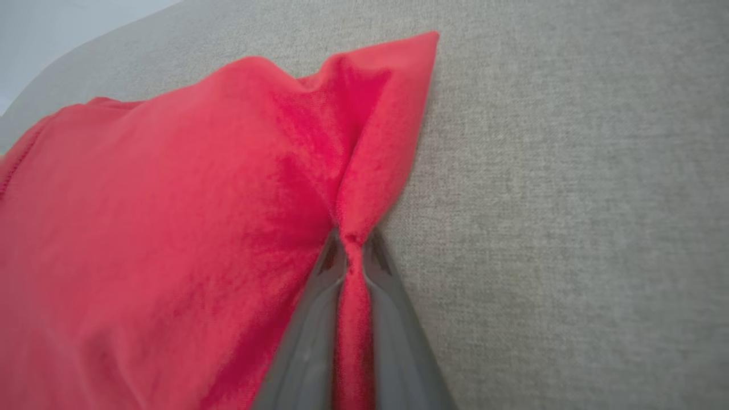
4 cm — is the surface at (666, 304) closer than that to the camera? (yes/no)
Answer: no
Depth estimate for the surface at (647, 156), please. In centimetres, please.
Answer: approx. 7.8 cm
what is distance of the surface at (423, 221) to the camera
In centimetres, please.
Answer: approx. 9.3 cm
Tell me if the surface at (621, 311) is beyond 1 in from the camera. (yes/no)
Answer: yes
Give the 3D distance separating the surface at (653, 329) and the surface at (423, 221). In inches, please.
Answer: approx. 2.6 in
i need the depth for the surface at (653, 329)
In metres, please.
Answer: approx. 0.066 m
